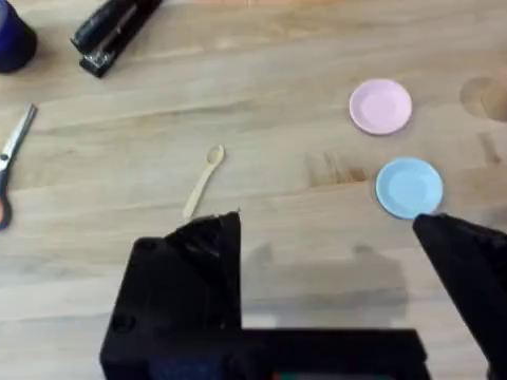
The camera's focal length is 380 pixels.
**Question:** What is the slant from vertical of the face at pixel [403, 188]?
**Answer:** Approximately 89°.

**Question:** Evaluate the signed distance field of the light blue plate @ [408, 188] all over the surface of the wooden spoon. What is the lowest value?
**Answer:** Approximately 20.1 cm.

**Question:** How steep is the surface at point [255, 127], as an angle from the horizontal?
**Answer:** Approximately 0°.

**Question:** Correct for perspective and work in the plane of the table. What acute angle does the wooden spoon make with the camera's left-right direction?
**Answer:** Approximately 62°.

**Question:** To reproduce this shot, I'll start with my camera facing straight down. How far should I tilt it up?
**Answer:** Approximately 15°.

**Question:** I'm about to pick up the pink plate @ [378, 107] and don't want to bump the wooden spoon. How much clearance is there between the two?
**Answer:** Approximately 17.6 cm.

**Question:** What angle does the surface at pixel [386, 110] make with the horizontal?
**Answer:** Approximately 6°.

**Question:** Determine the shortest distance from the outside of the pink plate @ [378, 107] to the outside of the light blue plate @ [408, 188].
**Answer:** Approximately 3.5 cm.

